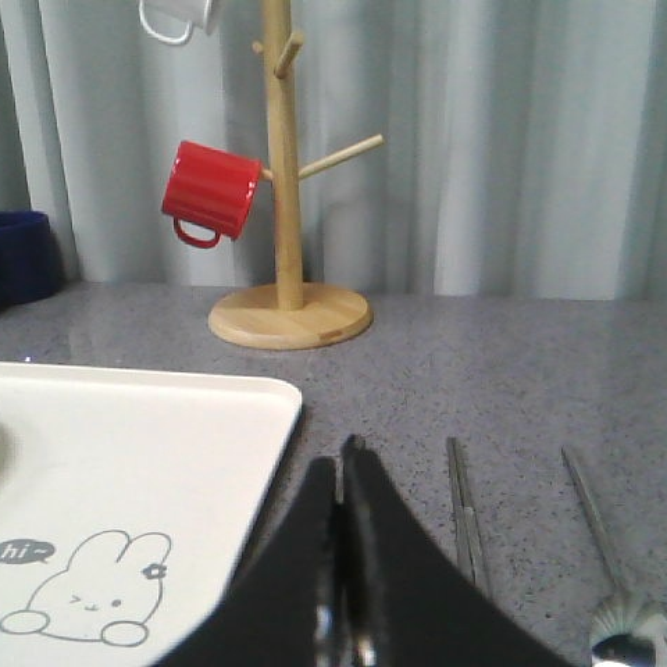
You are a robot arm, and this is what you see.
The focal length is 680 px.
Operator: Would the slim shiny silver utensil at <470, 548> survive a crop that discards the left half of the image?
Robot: yes
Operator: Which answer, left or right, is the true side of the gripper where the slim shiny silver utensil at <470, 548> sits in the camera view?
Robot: right
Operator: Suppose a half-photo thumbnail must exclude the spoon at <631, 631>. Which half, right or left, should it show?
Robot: left
